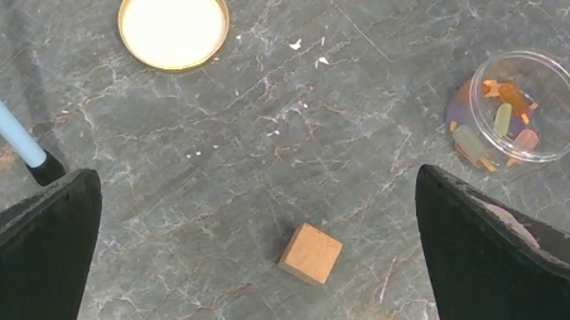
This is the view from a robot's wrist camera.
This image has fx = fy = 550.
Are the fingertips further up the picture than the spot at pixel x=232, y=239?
Yes
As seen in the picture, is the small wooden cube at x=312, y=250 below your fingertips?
Yes
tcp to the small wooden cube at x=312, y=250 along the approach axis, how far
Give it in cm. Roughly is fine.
8 cm
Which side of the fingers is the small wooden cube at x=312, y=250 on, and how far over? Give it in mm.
Right: 34 mm
